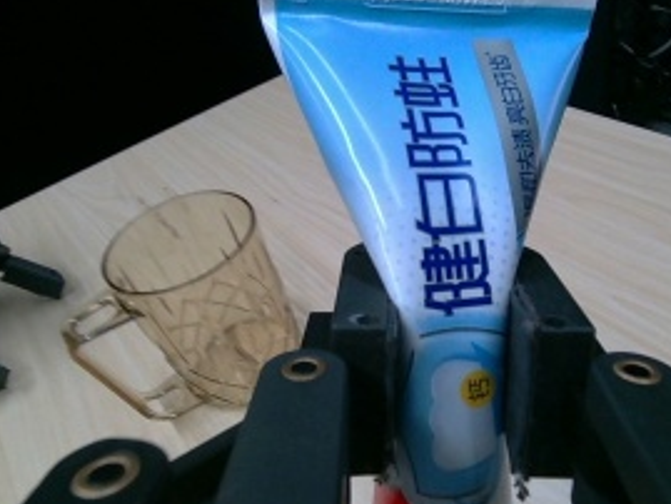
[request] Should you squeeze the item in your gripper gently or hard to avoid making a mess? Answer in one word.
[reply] Gently
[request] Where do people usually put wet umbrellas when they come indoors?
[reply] in an umbrella stand
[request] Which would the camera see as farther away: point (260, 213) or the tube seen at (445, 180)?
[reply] point (260, 213)
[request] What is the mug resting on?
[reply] a light wooden table
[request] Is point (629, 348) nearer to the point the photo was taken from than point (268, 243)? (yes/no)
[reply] yes
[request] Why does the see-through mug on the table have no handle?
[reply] The mug does have a handle, on its left side.
